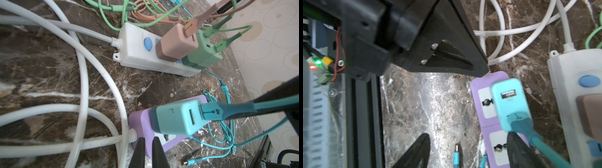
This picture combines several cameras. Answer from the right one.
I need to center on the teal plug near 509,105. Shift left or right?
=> Right.
